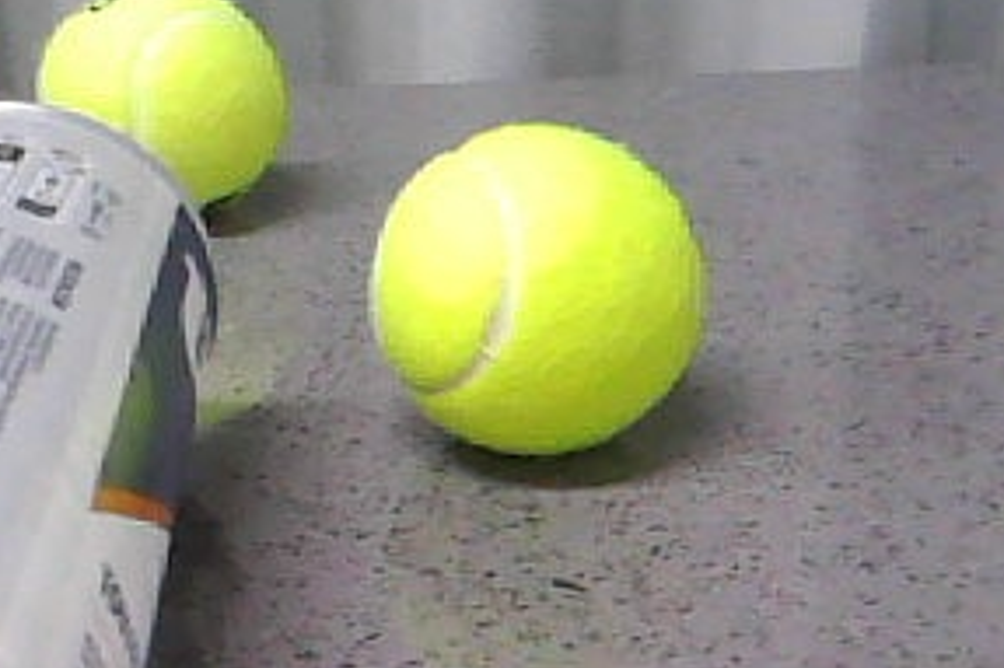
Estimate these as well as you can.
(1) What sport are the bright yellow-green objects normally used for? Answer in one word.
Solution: Tennis
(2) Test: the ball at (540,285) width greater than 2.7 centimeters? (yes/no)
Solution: yes
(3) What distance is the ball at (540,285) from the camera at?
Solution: It's about 31.8 centimeters away.
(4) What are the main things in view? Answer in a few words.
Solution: Two tennis balls and a printed cylindrical container
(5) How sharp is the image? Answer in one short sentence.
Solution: The image is somewhat soft and grainy, with small print that is too blurry to read.
